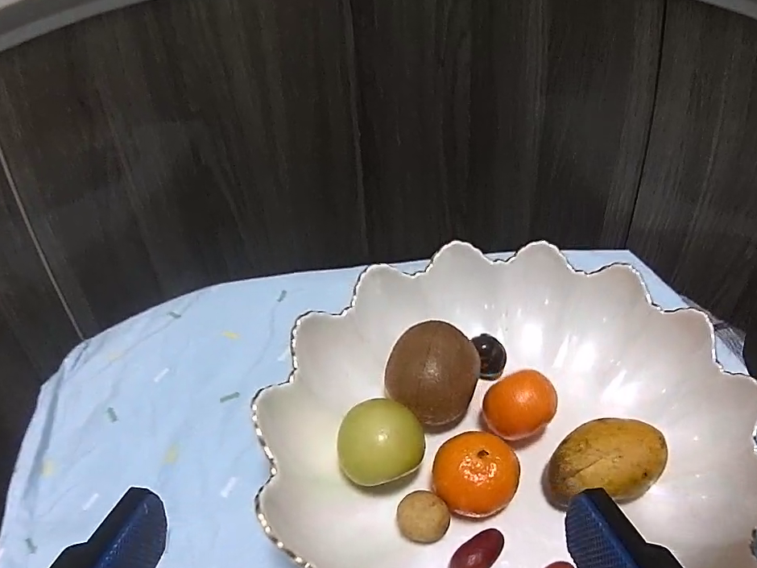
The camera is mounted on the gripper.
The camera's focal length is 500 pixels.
Question: From the camera's point of view, which is nearer: the white scalloped plate @ (x=654, y=369) or the small brown fruit @ (x=424, y=516)? Reply in plain English.
Answer: It's the small brown fruit.

Question: Which has the larger distance to the camera, the pale blue tablecloth @ (x=163, y=417) or the green fruit @ (x=380, y=443)? Reply in plain English.
Answer: The pale blue tablecloth is further away.

Question: How far is the kiwi @ (x=432, y=375) located from the small brown fruit @ (x=424, y=516) in cm? Reply in plain English.
Answer: ~7.9 centimeters

Question: To grasp the small brown fruit @ (x=424, y=516), what opening width is needed in cm? Reply in plain English.
Answer: I'd put it at 2.8 centimeters.

Question: Estimate how far the pale blue tablecloth @ (x=163, y=417) lies from the green fruit @ (x=380, y=443) in the physical scene. [cm] Reply in plain English.
Answer: It comes to 16.4 centimeters.

Question: Which lies at the greater depth: the mango @ (x=607, y=459) or the kiwi @ (x=432, y=375)? Reply in plain English.
Answer: The kiwi is the farther one.

